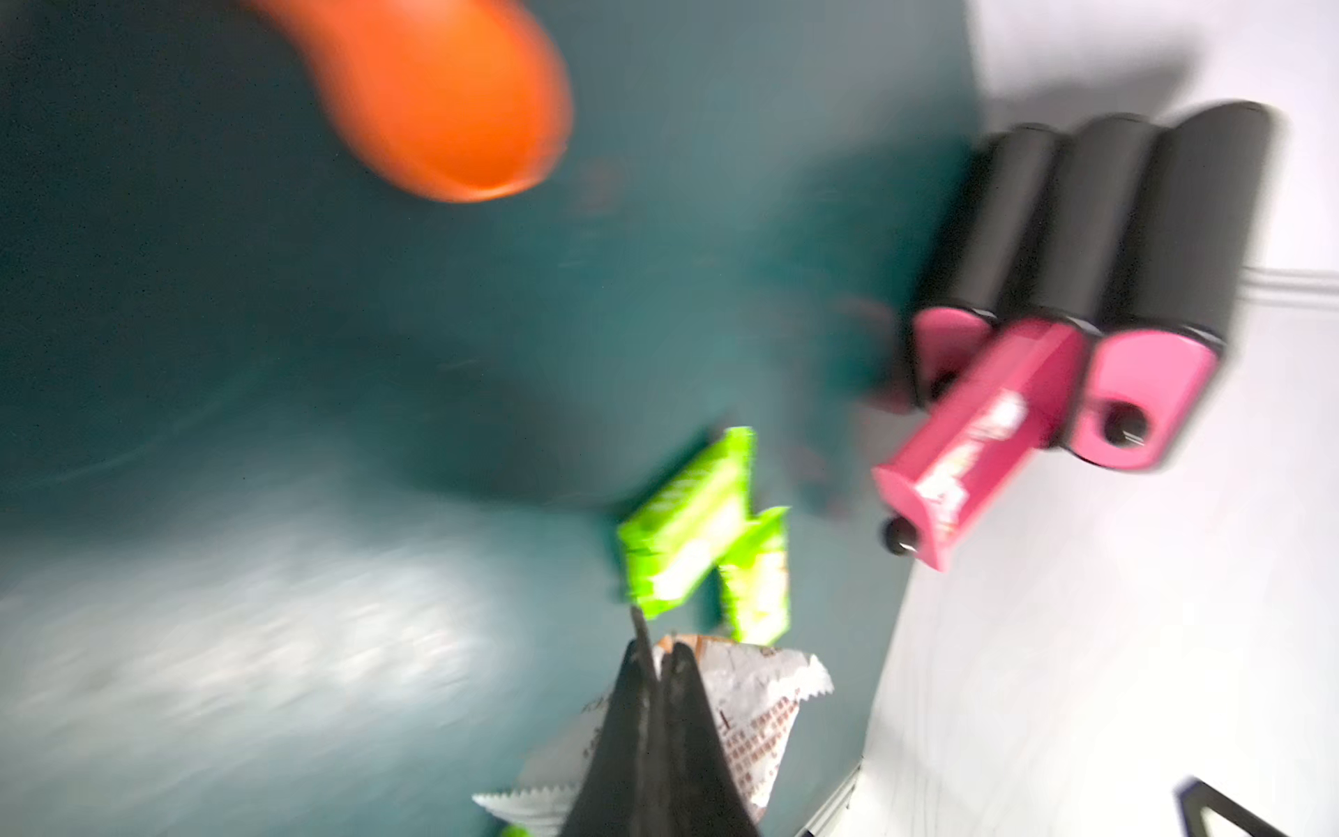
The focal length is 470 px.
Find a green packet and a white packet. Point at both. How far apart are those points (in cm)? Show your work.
Green packet: at (676, 536), depth ≈ 19.7 cm
White packet: at (760, 681), depth ≈ 10.1 cm
Gap in the image plane ≈ 1.6 cm
Depth gap = 19.7 - 10.1 = 9.6 cm
Straight-line distance = √(gap in the image plane² + depth gap²) = √(1.6² + 9.6²) = 9.7 cm
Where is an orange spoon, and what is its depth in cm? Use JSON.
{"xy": [439, 77], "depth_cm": 9.8}
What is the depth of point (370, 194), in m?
0.107
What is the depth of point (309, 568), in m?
0.113
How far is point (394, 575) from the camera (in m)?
0.129
